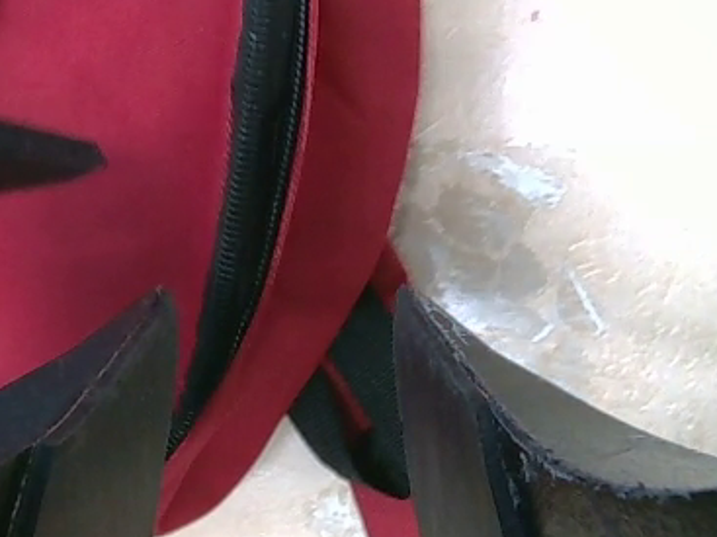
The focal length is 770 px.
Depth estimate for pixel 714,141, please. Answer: 23 centimetres
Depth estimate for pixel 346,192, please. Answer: 22 centimetres
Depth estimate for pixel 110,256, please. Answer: 25 centimetres
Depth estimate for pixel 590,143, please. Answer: 24 centimetres
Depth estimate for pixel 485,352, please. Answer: 11 centimetres
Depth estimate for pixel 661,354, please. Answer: 24 centimetres
